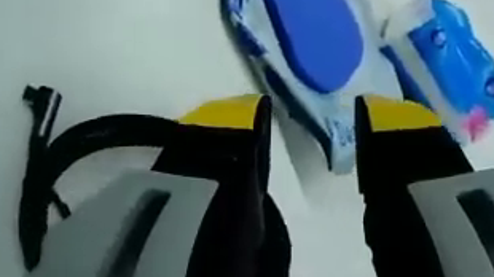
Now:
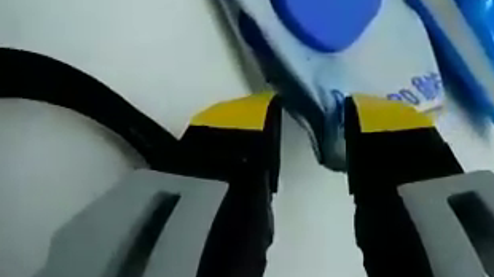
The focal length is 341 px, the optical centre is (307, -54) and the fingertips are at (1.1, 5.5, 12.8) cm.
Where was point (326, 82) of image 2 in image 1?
[330, 116]
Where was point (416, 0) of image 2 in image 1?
[389, 50]
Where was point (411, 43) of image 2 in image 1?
[386, 84]
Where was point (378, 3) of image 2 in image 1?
[361, 55]
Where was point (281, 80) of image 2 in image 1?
[299, 116]
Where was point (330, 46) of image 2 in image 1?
[329, 88]
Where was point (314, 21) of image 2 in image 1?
[316, 70]
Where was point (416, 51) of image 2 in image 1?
[389, 90]
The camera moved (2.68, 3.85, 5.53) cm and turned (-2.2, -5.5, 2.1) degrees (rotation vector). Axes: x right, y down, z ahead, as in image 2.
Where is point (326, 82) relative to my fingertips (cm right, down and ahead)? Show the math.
In image 1: (330, 116)
Lens distortion: large, but it mostly cancels out here
Without the rotation = (330, 116) rotated by (2.2, 5.5, -2.1) degrees = (368, 100)
Disparity in x = 368 - 326 = 42 px
Pixels from centre = 368 - 307 = 61 px
Depth = (focal length × move right - pixels from centre × move ahead) / disparity = (341 × 2.68 - 61 × 5.53) / 42 = (913.88 - 337.33) / 42 = 576.55 / 42 = 13.7 cm
Right of the camera ≈ 0.8 cm
Down from the camera ≈ 5.8 cm
Offset = (right, down, depth) - fingertips = (0.8, 5.8, 13.7) - (1.1, 5.5, 12.8) = (-0.3, 0.3, 0.9) cm
Between the fingers? maybe
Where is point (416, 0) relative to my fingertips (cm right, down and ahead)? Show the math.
In image 1: (389, 50)
Lens distortion: too large to triangulate
Depth ≈ 21.7 cm
Right of the camera ≈ 7.3 cm
Down from the camera ≈ 3.6 cm
Offset = (right, down, depth) - fingertips = (7.3, 3.6, 21.7) - (1.1, 5.5, 12.8) = (6.2, -1.9, 8.9) cm
Between the fingers? no
